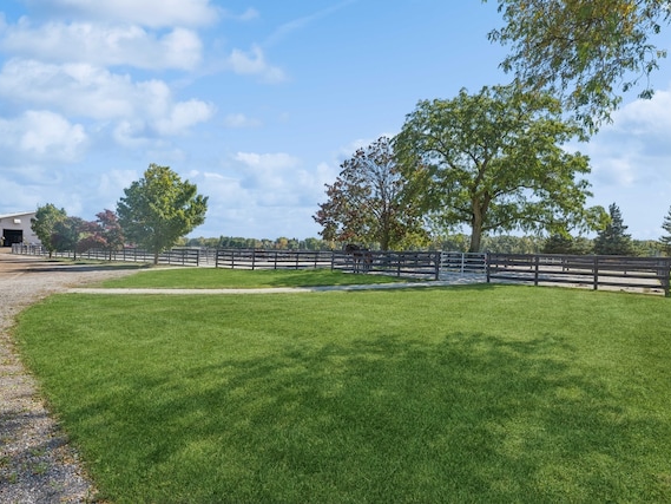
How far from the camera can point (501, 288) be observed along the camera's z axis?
16585 millimetres

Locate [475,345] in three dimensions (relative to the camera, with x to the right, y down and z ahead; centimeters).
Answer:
(246, 163, 761)

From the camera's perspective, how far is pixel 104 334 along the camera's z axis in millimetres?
8702

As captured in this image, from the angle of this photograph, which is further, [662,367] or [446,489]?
[662,367]

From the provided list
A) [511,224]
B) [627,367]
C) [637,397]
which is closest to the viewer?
[637,397]

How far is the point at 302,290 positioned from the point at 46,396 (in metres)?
11.1

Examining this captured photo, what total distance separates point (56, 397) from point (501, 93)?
103 ft

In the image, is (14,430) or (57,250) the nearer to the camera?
(14,430)

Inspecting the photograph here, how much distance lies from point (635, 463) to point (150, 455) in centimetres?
444

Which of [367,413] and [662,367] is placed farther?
[662,367]

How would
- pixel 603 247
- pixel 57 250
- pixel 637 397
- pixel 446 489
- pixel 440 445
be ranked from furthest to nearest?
pixel 603 247 → pixel 57 250 → pixel 637 397 → pixel 440 445 → pixel 446 489

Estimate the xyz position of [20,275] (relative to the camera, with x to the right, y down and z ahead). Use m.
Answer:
(-17.73, 1.33, 24.48)

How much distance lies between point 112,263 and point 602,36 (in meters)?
41.7

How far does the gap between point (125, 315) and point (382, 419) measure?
8301 mm

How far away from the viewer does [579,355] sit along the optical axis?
7.07m

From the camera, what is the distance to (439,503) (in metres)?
3.35

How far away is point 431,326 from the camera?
9153mm

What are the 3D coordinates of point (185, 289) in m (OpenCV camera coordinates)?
(-5.93, 1.49, 17.20)

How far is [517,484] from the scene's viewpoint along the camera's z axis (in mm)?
3601

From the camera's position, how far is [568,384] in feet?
19.0

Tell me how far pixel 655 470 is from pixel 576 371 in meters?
2.60

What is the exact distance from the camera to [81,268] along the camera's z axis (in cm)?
3189

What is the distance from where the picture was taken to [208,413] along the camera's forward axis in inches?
192
